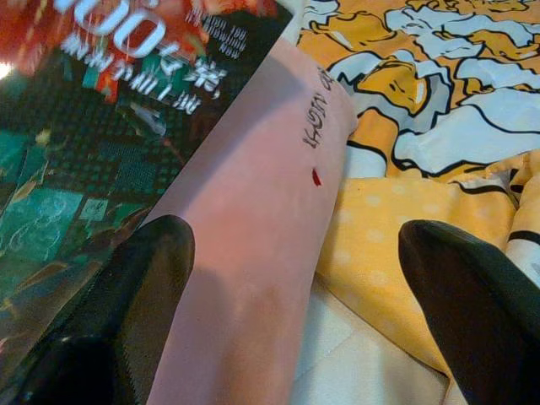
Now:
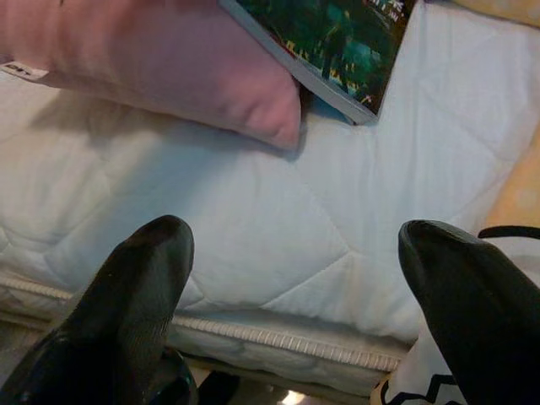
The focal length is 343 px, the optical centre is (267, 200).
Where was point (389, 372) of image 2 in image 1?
out of view
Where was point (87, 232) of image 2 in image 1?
out of view
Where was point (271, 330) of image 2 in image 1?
out of view
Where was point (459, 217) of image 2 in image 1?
out of view
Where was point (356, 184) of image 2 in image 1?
out of view
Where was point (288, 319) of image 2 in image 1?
out of view
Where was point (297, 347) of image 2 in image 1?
out of view
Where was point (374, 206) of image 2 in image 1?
out of view
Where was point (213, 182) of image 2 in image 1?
out of view
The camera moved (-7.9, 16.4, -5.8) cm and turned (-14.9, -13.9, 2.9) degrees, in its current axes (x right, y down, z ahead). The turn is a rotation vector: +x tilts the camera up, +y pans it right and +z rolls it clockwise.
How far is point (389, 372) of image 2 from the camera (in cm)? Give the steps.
Match in image 1: out of view, so can't triangulate
Depth by eye ≈ 25.7 cm
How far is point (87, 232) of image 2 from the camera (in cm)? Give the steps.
Match in image 1: out of view, so can't triangulate
Depth by eye ≈ 27.9 cm
